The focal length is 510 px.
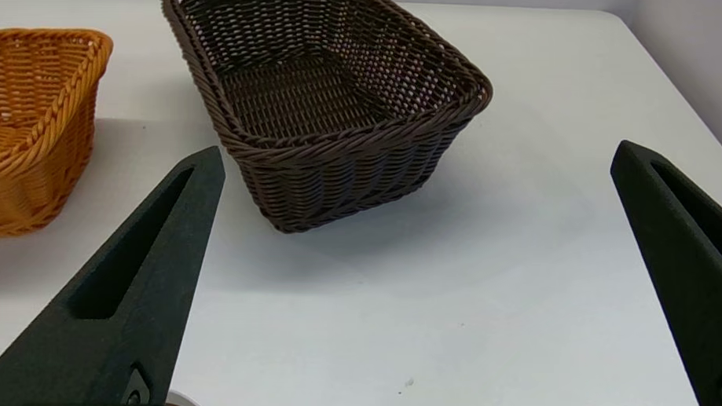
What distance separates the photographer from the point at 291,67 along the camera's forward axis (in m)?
0.631

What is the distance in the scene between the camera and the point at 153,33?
0.709m

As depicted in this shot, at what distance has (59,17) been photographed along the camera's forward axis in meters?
0.736

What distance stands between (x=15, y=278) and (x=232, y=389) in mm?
212

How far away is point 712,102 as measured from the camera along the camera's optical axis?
0.649 m

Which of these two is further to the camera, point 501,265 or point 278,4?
point 278,4

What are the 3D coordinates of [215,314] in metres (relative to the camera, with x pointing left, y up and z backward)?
(0.111, -0.085, -0.381)

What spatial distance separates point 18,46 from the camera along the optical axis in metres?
0.489

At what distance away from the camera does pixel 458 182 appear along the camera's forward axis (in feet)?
1.678

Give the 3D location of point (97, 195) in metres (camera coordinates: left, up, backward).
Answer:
(0.252, 0.007, -0.464)

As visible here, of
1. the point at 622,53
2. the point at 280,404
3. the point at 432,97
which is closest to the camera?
the point at 280,404

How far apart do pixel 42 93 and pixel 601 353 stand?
1.937 feet

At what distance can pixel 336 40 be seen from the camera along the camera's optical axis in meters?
0.642

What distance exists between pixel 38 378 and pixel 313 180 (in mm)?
327

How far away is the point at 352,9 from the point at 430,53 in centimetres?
16.2

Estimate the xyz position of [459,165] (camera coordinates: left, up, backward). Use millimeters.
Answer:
(-100, 39, -530)

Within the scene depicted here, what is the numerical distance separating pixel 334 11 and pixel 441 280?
386 mm

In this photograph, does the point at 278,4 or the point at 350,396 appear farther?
the point at 278,4

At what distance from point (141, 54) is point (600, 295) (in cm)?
61.7

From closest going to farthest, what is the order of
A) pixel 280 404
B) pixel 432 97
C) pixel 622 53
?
1. pixel 280 404
2. pixel 432 97
3. pixel 622 53

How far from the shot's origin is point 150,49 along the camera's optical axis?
674 mm

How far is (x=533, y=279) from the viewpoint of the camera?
42.7 centimetres

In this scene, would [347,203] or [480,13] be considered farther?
[480,13]
